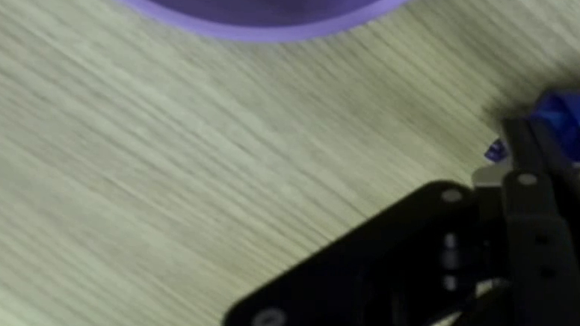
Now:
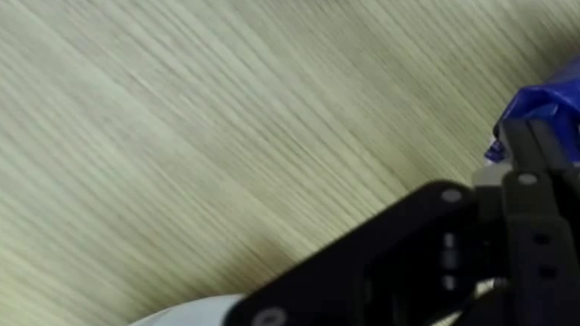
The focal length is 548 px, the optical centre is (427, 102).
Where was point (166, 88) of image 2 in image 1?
[151, 189]
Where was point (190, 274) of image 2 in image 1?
out of view
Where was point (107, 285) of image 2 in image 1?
out of view
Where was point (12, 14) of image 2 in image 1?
out of view
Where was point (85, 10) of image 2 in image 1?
[40, 111]
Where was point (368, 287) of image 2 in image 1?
on the gripper
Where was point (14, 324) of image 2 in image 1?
out of view
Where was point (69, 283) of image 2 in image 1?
out of view
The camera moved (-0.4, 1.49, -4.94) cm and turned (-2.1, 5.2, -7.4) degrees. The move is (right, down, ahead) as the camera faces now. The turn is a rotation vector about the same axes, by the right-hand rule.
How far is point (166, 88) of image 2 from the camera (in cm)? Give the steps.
Same point in image 1: (151, 189)
Lens distortion: small
Without the rotation = (151, 189) rotated by (2.1, -5.2, 7.4) degrees = (79, 131)
Shift in x = 79 - 166 = -87 px
Pixels from centre = 79 - 427 = -348 px
Depth = (focal length * move right - pixels from centre * move ahead) / shift = (548 * (-0.4) - (-348) * (-4.94)) / (-87) = (-219.2 - 1719.12) / (-87) = -1938.32 / (-87) = 22.3 cm
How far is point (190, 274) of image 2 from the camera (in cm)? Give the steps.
Same point in image 1: out of view, so can't triangulate
Estimated depth: about 26.6 cm
